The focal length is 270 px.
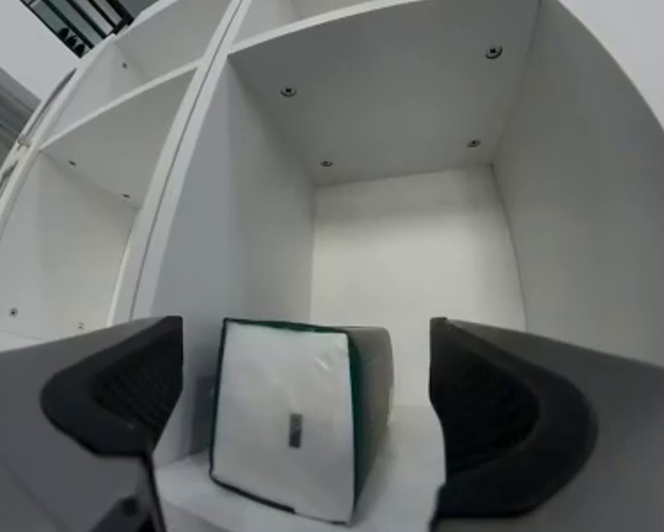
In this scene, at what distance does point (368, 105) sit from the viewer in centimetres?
22.6

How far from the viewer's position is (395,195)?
0.351 metres

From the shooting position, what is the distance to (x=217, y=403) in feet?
0.416

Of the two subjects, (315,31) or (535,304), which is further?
(535,304)

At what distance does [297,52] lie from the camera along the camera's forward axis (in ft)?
0.543

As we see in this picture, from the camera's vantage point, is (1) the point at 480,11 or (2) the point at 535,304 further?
(2) the point at 535,304

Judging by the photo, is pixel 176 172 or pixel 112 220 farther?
pixel 112 220

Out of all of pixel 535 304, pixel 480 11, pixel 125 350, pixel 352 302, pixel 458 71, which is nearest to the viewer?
pixel 125 350

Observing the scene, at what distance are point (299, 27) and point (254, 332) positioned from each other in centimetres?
20.8

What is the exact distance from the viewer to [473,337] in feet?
0.248

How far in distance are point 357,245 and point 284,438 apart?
0.868 ft

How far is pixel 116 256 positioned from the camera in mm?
452

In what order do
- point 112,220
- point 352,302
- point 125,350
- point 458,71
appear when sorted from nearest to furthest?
1. point 125,350
2. point 458,71
3. point 352,302
4. point 112,220

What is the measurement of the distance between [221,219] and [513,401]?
6.95 inches

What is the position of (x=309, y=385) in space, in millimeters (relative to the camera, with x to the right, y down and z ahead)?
(-9, 52, 117)

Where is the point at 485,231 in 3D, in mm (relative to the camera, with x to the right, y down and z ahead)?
(188, -34, 312)

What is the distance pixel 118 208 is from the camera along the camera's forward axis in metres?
0.443

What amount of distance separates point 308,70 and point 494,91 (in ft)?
0.579

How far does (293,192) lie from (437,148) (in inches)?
7.05

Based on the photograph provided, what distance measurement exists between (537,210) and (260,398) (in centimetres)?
27.7

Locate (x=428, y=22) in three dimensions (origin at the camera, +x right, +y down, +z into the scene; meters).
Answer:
(0.078, -0.169, 0.140)

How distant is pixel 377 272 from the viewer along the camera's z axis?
0.339 metres

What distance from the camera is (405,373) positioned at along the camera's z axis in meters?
0.305
